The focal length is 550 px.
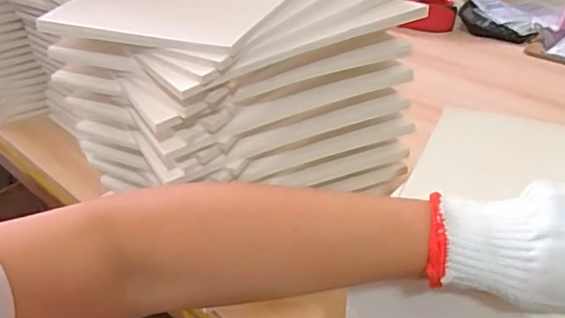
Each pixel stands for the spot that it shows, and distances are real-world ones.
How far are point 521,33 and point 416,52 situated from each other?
235 millimetres

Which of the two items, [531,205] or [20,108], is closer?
[531,205]

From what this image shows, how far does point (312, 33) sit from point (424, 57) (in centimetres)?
60.8

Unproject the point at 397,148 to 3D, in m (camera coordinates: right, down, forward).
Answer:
(0.121, -0.010, 0.583)

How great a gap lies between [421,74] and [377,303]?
651 mm

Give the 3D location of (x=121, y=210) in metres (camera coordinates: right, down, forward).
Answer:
(-0.095, 0.030, 0.321)

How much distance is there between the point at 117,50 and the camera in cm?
47.2

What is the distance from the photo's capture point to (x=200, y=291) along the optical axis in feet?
1.067

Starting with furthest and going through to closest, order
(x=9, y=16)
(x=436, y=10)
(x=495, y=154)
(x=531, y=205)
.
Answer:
(x=436, y=10) → (x=9, y=16) → (x=495, y=154) → (x=531, y=205)

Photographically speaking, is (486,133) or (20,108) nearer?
(486,133)

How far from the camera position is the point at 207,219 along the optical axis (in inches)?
12.34

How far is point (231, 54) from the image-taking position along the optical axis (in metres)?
0.413

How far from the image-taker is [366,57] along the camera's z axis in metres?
0.510

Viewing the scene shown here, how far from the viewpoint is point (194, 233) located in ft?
1.024

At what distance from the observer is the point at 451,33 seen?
45.33 inches

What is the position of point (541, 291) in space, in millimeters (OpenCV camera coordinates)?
(129, 66, 276)

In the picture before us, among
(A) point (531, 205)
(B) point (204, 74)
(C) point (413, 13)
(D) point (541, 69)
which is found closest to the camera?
(A) point (531, 205)

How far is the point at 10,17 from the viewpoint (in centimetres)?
80.4

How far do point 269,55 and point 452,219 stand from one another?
0.211 metres

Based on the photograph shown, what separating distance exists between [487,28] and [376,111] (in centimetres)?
69.7

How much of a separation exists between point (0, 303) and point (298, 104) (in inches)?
12.32

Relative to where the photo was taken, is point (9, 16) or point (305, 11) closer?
point (305, 11)

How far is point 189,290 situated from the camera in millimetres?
325
